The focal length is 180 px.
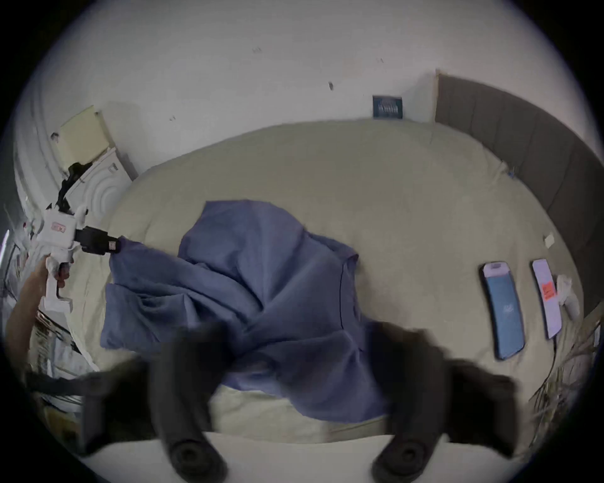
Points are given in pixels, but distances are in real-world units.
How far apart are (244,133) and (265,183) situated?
0.759 metres

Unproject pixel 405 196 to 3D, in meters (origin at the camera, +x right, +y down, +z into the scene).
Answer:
(0.191, -0.084, 0.290)

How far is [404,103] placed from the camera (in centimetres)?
69.5

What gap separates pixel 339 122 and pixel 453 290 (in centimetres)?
82.7

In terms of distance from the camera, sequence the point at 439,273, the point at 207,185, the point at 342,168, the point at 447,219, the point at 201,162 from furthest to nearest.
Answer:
1. the point at 201,162
2. the point at 207,185
3. the point at 342,168
4. the point at 447,219
5. the point at 439,273

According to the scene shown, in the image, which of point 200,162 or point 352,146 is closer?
point 352,146

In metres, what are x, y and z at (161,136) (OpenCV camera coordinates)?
(-0.986, -0.740, 0.845)

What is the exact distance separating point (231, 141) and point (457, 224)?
992 millimetres

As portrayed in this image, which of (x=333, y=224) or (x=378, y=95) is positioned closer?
(x=333, y=224)

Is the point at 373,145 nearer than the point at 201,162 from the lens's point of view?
Yes

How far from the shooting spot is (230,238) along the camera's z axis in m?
0.268

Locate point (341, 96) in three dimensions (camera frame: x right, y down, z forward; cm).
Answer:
(20.7, -77.1, 73.0)

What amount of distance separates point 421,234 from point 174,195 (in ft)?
2.187

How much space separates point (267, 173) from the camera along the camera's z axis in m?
0.428

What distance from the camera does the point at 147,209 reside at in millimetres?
471

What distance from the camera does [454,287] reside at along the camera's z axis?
17.6 cm

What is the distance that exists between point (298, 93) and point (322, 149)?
57.8cm

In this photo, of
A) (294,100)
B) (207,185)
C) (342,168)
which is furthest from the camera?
(294,100)

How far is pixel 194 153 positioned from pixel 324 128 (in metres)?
0.755

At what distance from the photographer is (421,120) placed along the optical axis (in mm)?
745

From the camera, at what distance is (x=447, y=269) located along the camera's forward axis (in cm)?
19.3

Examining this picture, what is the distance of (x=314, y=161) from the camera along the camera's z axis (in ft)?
1.413

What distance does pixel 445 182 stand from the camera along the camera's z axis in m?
0.297
